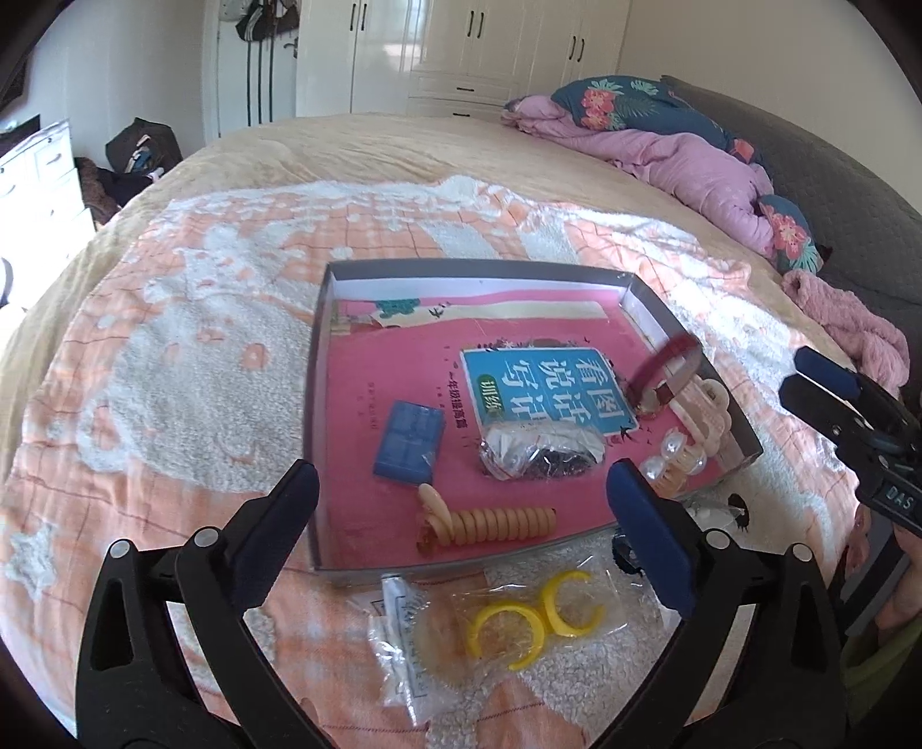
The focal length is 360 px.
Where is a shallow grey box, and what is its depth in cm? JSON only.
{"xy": [320, 369], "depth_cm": 21.0}
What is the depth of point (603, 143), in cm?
109.1
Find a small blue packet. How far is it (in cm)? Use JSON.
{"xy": [408, 441], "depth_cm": 17.8}
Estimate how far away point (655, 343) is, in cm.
31.3
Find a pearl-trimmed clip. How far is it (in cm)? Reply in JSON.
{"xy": [675, 458], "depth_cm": 18.4}
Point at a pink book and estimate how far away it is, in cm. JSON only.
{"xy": [369, 375], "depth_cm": 23.4}
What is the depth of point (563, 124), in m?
1.157
